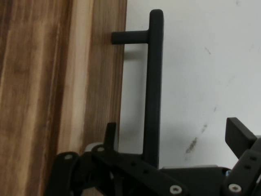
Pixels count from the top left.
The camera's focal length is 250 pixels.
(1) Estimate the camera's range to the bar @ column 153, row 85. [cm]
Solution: Approximately 24.0 cm.
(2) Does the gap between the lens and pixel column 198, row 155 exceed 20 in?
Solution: No.
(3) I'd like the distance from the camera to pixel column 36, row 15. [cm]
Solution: Approximately 20.4 cm.
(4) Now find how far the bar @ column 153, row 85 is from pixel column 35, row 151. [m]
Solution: Approximately 0.120 m.
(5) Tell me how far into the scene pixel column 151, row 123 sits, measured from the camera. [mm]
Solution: Approximately 237 mm.
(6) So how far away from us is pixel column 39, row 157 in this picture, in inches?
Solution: Approximately 7.2 in.
